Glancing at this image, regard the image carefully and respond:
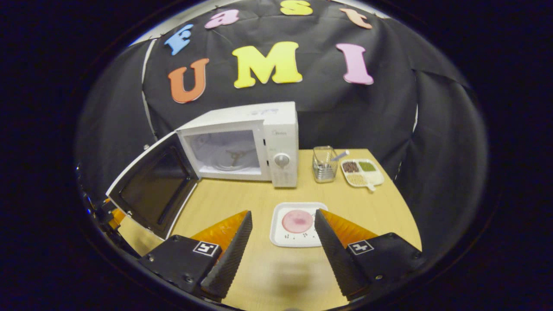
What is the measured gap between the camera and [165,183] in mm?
339

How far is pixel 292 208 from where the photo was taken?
1.260 ft

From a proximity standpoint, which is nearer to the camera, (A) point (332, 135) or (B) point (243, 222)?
(B) point (243, 222)

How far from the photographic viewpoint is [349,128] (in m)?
0.711

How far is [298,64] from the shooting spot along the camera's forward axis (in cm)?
55.0

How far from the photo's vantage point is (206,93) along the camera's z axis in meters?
0.629

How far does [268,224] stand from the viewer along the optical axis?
1.119 feet

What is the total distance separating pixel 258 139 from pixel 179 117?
730mm

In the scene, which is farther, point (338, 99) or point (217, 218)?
point (338, 99)

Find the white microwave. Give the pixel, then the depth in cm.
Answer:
(242,142), 65.1 cm

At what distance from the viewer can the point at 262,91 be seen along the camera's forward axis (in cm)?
64.3

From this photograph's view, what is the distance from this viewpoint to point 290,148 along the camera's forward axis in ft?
1.172

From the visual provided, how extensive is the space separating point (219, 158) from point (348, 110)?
0.722 meters

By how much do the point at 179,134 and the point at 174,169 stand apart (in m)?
0.142

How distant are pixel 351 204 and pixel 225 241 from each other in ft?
1.317

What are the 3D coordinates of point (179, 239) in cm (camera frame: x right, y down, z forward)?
(-7.1, 6.6, 6.3)

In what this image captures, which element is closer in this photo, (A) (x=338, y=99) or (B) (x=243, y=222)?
(B) (x=243, y=222)

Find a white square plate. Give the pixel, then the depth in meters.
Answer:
(281,237), 0.299 meters

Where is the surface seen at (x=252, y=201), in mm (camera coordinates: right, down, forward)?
(-85, 160, 421)
